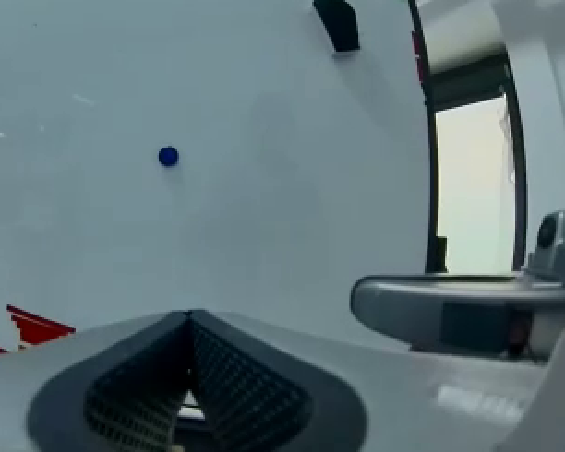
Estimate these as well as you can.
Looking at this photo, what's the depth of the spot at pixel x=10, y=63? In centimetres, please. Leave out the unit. 27.3
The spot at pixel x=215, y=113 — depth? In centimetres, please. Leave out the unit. 39.7
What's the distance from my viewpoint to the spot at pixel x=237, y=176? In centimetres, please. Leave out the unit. 41.3
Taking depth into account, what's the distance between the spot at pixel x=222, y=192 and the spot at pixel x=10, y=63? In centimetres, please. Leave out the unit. 45.9
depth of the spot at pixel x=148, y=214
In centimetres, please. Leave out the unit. 37.5
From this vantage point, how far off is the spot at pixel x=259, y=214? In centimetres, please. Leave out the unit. 42.6
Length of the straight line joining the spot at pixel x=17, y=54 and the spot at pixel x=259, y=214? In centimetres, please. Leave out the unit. 52.3
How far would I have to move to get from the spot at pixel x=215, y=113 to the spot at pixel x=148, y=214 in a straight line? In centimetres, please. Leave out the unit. 18.8
